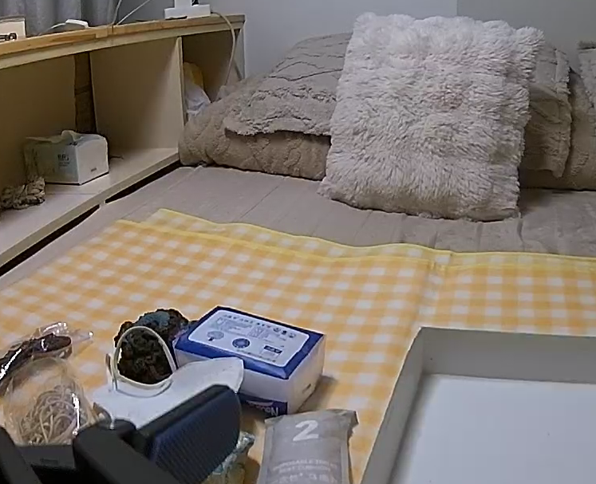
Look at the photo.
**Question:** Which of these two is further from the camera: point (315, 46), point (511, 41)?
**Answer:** Point (315, 46).

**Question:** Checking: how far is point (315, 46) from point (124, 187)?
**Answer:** 21.4 in.

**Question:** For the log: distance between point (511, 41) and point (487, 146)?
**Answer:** 8.1 in.

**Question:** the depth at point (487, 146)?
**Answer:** 36.6 in.

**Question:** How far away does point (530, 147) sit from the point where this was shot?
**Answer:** 40.8 in.

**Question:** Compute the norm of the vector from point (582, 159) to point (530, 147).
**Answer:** 4.2 in.

